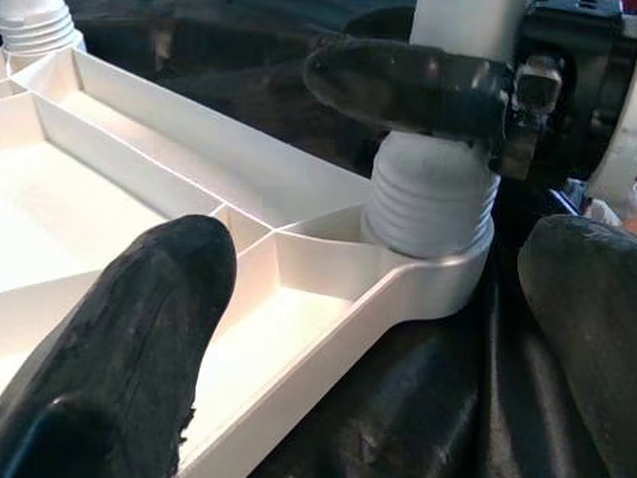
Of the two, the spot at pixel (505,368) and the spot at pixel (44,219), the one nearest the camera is the spot at pixel (505,368).
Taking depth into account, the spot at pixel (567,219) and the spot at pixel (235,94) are 0.302 m apart.
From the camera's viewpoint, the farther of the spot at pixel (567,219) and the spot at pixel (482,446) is the spot at pixel (482,446).
